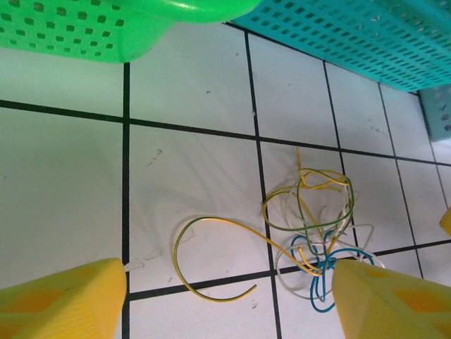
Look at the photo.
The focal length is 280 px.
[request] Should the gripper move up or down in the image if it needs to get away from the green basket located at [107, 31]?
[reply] down
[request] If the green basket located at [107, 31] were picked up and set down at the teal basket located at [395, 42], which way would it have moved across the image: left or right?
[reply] right
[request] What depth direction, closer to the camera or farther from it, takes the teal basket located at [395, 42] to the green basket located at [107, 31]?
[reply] closer
